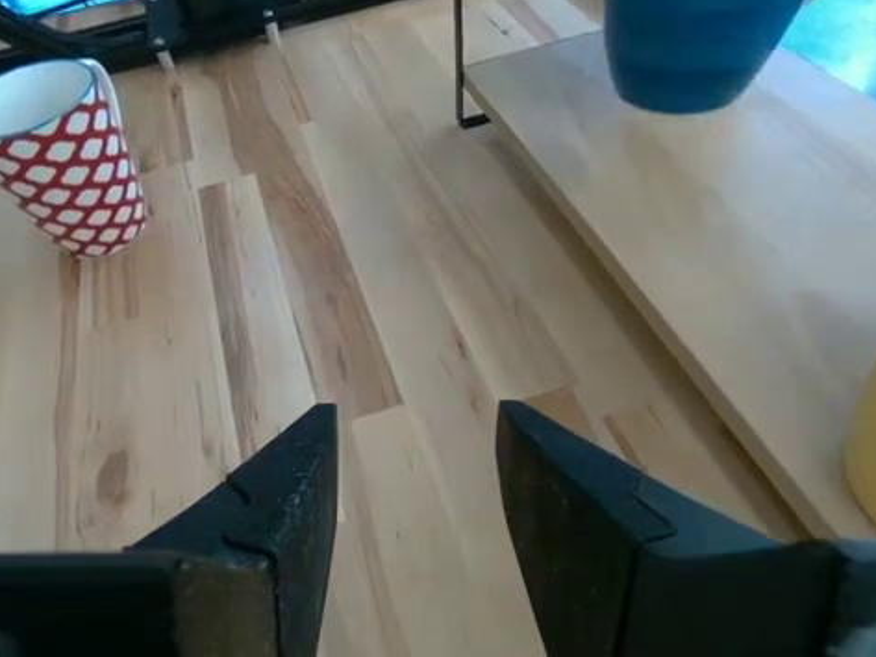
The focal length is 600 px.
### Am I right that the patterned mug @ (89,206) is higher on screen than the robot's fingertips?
yes

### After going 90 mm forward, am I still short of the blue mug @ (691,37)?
yes

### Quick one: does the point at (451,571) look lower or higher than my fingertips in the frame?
lower

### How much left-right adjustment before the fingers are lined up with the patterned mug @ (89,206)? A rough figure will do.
left: 184 mm

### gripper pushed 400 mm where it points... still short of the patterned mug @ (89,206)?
no

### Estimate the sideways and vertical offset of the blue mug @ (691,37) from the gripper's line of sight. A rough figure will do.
right: 127 mm, up: 80 mm

